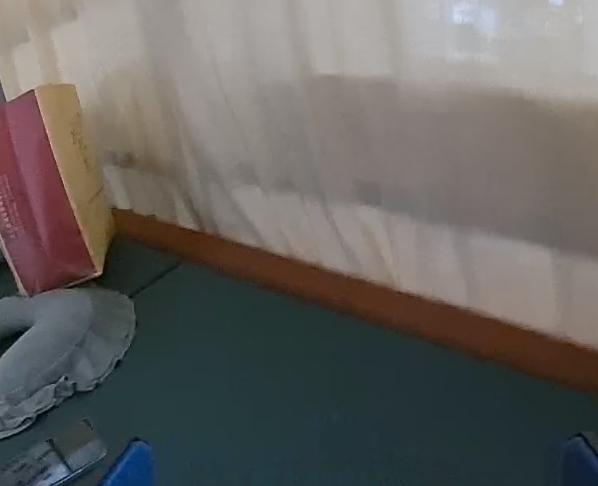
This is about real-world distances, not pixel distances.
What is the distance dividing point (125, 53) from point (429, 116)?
24.18 inches

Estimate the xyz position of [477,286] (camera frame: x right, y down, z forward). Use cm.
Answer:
(24.0, 5.6, 63.4)

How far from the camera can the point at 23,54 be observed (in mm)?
1151

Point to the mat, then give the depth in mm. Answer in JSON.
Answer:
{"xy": [359, 433], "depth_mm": 484}

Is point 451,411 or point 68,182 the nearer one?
point 451,411

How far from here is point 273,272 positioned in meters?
0.807

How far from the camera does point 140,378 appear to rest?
608mm

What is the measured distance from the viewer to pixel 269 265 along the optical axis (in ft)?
2.732

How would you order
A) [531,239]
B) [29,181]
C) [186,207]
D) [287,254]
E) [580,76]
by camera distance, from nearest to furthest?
1. [580,76]
2. [531,239]
3. [29,181]
4. [287,254]
5. [186,207]

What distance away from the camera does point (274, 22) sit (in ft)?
2.055

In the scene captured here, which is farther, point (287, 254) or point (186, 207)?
point (186, 207)

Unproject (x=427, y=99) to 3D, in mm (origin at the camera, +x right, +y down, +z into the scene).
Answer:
(146, -171, 547)

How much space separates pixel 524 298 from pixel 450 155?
0.211 meters

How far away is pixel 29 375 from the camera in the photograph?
1.927 feet

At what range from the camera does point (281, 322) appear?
67.6 cm

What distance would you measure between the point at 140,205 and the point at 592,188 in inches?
36.97

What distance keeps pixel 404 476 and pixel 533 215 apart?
330 millimetres

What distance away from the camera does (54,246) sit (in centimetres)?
75.6
